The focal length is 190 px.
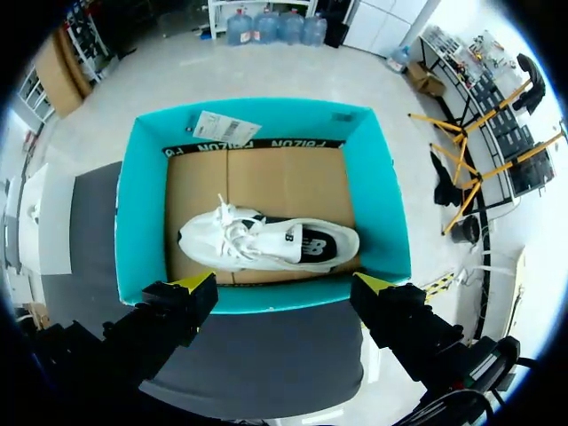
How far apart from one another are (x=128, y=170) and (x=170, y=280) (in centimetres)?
22.3

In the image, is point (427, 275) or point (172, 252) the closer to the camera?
point (172, 252)

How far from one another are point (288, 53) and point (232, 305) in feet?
7.457

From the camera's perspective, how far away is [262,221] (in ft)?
0.899

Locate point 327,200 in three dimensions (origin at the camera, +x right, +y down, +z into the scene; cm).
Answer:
(8.7, -1.8, 37.7)

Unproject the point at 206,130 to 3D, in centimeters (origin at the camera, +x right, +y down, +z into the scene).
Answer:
(-13.7, -13.8, 29.0)

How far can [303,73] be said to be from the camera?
148.4 centimetres

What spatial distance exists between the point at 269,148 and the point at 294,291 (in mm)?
285

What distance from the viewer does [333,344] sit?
0.318m

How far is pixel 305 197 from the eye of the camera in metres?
0.372

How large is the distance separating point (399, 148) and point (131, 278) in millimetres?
1880

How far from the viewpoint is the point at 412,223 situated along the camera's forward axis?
1.269 meters

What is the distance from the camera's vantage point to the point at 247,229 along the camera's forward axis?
0.268 meters

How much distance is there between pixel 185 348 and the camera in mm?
277

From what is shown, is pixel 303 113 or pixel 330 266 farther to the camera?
pixel 303 113

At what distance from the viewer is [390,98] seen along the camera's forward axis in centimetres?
157.9

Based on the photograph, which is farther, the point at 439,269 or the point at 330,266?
the point at 439,269
